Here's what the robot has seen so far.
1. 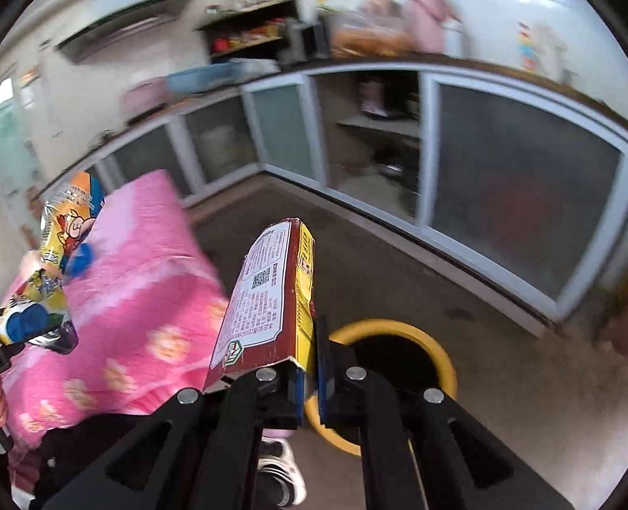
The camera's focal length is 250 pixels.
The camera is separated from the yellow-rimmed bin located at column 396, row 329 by 18.4 inches.
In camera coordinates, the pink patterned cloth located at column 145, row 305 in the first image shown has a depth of 10.0 inches.
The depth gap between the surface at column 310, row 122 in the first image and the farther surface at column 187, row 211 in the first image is 18.3 inches.
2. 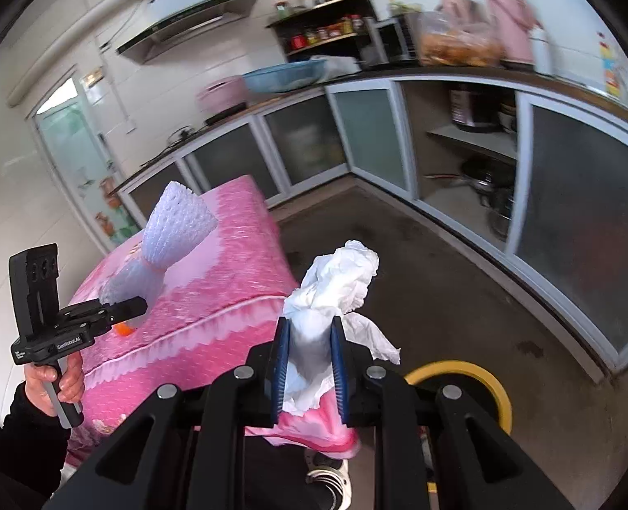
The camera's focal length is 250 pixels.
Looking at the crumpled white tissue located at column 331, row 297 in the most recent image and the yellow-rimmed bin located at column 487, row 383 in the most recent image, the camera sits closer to the crumpled white tissue.
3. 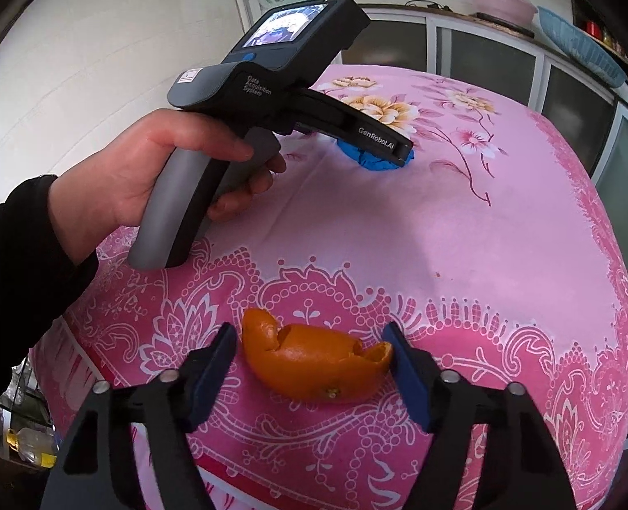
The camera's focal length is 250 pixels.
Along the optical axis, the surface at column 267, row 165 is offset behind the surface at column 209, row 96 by 3.2 inches.
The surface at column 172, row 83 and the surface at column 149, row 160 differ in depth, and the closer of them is the surface at column 149, row 160.
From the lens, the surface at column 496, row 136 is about 9.0 inches away.
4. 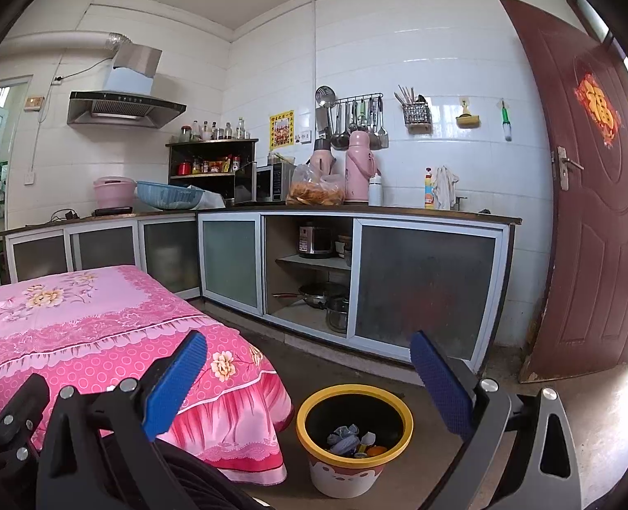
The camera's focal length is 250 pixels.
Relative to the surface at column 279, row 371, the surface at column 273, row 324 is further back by 10.2 inches.
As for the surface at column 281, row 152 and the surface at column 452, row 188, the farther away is the surface at column 281, row 152.
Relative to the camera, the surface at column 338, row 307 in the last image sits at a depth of 50.8 inches.
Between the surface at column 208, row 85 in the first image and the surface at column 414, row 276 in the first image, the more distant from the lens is the surface at column 208, row 85 in the first image.
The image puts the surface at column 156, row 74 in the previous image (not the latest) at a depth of 33.6 inches.
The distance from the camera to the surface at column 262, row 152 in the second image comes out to 53.2 inches.
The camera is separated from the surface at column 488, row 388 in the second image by 14.1 inches.
